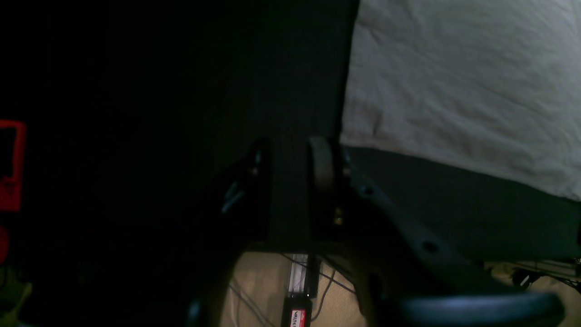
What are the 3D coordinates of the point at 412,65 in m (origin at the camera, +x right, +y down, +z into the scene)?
(0.121, -0.104, 0.253)

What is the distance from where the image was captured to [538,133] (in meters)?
0.31

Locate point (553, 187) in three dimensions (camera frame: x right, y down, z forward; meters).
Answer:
(0.332, 0.028, 0.311)

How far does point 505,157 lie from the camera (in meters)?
0.29

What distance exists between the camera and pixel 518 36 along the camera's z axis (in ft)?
1.00

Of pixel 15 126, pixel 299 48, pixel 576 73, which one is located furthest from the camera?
pixel 576 73

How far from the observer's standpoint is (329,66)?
225 millimetres

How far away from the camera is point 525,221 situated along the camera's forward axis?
0.29 metres

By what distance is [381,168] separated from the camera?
23.6 centimetres

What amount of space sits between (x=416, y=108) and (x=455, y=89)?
0.06m

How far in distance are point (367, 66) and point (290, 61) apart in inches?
3.05

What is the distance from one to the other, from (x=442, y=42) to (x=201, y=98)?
25.9 centimetres

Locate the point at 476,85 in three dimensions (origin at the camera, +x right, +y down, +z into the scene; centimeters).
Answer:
(20.6, -9.2, 27.9)

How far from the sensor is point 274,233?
202mm

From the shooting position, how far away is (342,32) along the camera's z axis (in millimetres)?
231

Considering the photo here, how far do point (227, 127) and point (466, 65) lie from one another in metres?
0.27

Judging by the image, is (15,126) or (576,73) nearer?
(15,126)

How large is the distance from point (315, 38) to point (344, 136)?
0.09 metres

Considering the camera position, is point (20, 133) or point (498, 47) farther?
point (498, 47)

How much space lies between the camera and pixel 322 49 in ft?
0.73

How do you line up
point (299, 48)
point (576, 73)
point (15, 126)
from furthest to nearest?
point (576, 73)
point (299, 48)
point (15, 126)

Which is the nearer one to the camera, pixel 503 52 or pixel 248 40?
pixel 248 40

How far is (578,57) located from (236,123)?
0.49m
